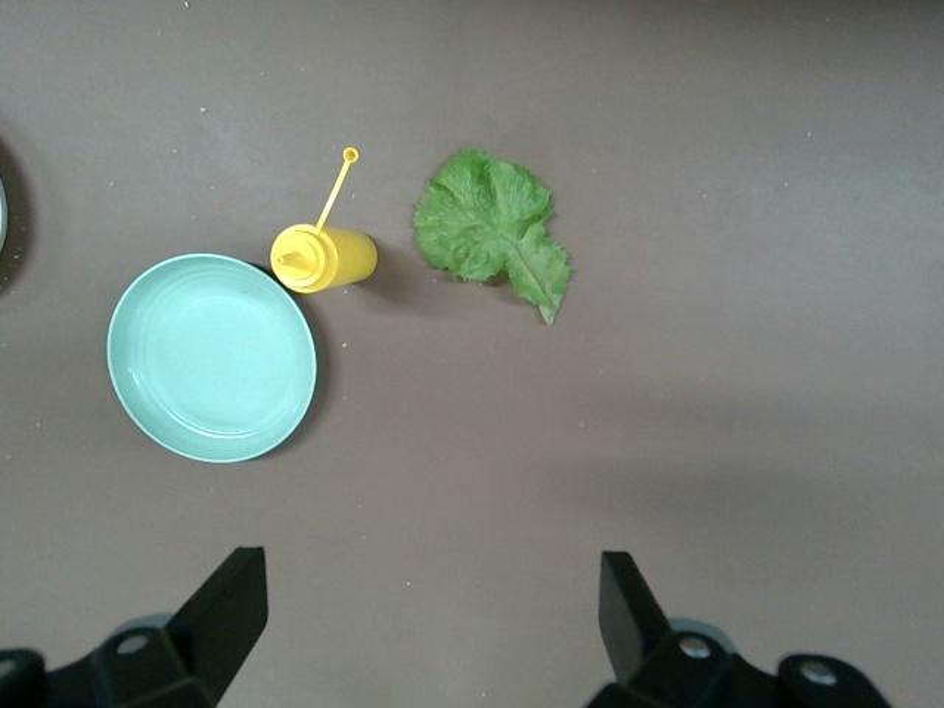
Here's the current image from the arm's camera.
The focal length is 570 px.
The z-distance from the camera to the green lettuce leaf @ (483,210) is 515 mm.
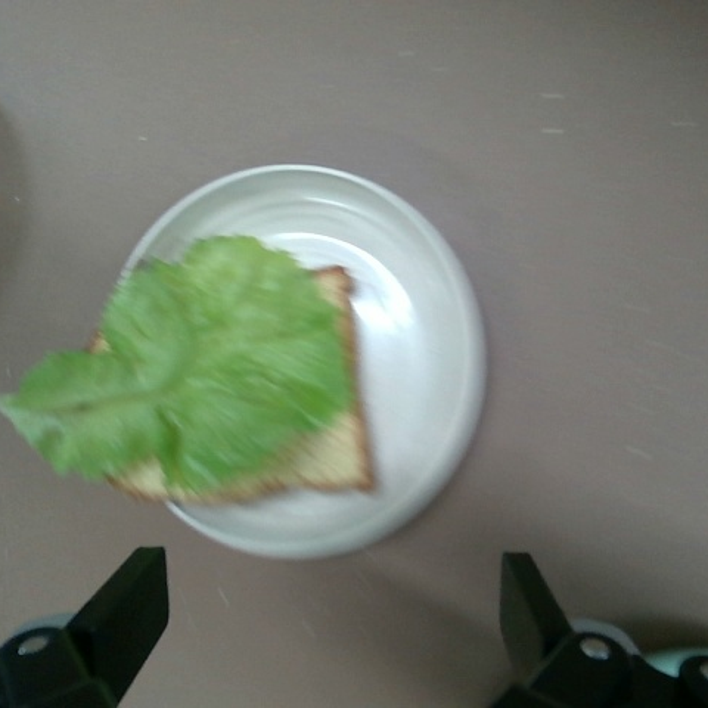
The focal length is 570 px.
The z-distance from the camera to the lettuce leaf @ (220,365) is 274 mm.
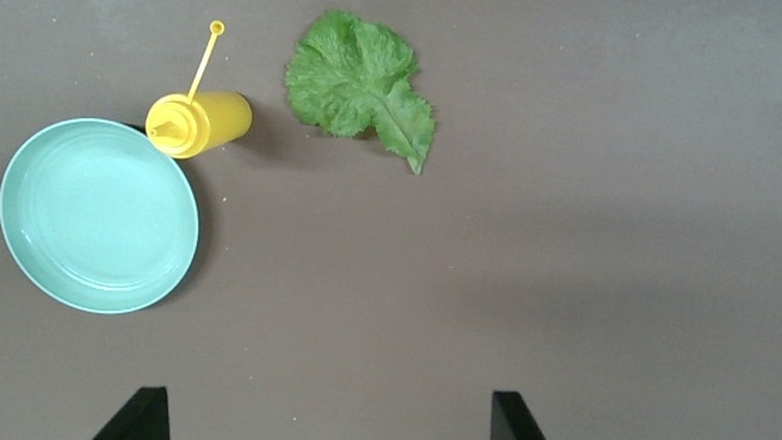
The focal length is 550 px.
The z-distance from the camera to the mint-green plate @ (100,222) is 561 mm.
